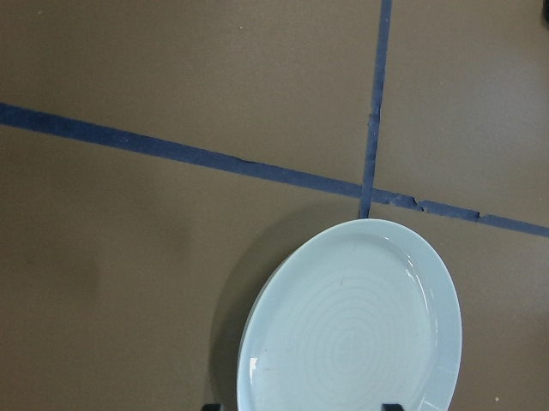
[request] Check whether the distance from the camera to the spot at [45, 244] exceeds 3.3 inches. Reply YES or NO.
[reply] YES
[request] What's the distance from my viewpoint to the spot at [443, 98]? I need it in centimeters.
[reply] 32.1 centimeters
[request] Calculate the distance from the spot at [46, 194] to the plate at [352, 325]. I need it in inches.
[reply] 8.1 inches
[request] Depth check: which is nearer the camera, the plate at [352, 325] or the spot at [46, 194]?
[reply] the spot at [46, 194]
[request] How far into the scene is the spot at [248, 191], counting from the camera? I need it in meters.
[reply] 0.242 meters
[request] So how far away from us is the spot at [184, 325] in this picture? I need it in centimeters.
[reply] 22.4 centimeters
